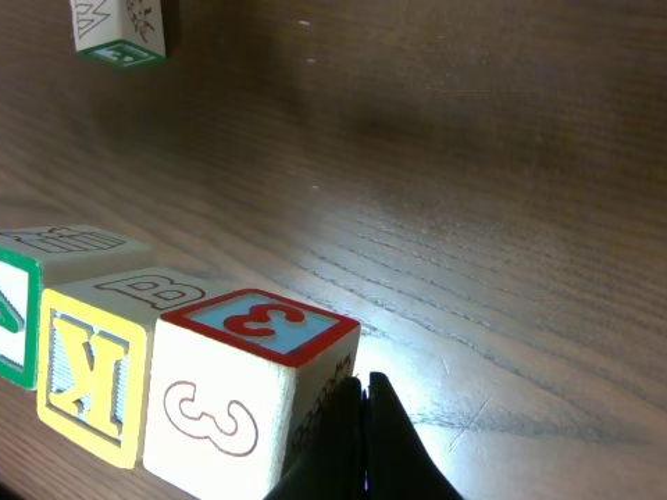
real distance the surface at (284, 259) to the surface at (263, 72) = 9.2cm
the surface at (263, 72) z-depth = 22.2cm
which farther the surface at (653, 228) vs the surface at (284, 259) = the surface at (284, 259)
farther from lens, the surface at (524, 277) or the surface at (174, 139) = the surface at (174, 139)
camera range to the surface at (207, 138) = 23.7cm
camera range to the surface at (128, 270) = 12.4cm
3D dist the surface at (174, 139) to the surface at (207, 138) = 2.2cm
